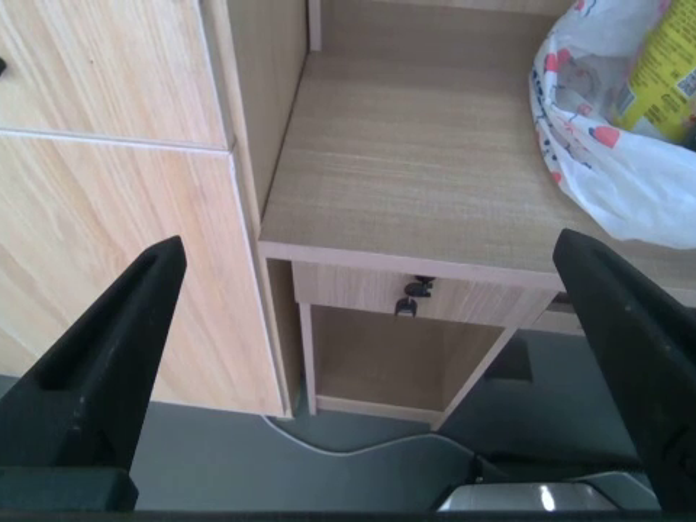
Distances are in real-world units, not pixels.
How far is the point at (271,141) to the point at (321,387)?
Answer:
roughly 621 millimeters
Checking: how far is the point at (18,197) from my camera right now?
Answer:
It's roughly 451 millimeters from the lens.
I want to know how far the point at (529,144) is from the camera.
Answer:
That's 567 millimeters.
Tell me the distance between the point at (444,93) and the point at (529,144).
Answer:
124 millimeters
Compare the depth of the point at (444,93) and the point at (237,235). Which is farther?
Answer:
I think the point at (444,93).
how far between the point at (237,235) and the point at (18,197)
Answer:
Estimated: 215 millimeters.
